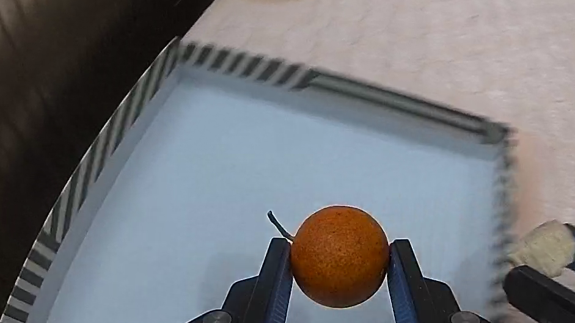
> Measure the width of the brown round fruit seen at column 341, row 252 from the image. In cm, please. Answer in JSON.
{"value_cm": 2.9}
> Could you estimate how far the brown round fruit seen at column 341, row 252 is from the camera in cm? Answer in JSON.
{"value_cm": 10.3}
